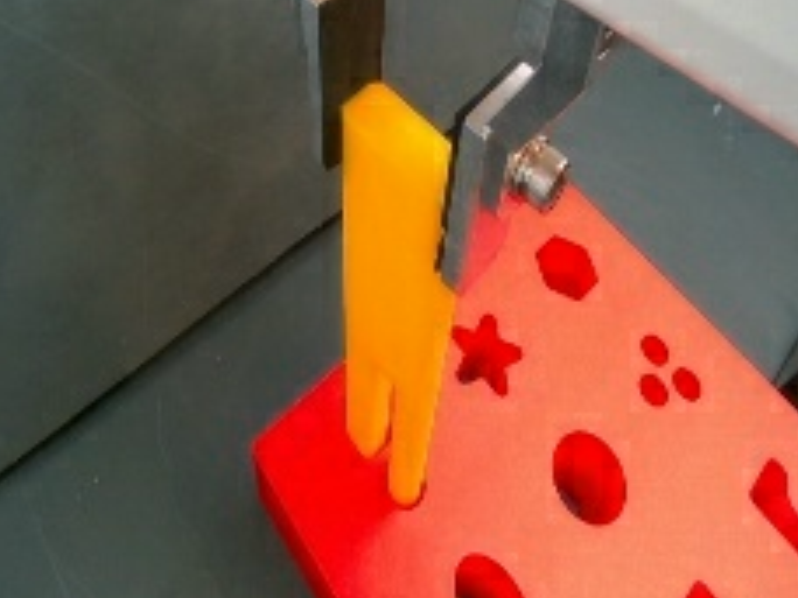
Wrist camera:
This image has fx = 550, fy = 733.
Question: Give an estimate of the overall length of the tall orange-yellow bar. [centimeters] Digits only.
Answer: 14.2

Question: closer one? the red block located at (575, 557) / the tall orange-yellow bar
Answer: tall orange-yellow bar

